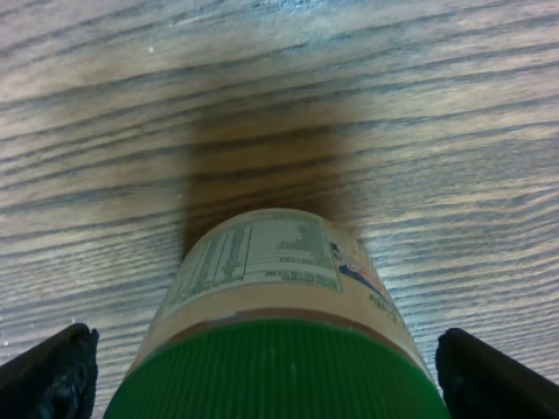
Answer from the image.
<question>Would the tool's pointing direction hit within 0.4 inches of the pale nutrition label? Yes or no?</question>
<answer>no</answer>
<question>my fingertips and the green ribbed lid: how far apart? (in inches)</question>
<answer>1.6</answer>
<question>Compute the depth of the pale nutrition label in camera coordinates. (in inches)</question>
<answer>3.5</answer>
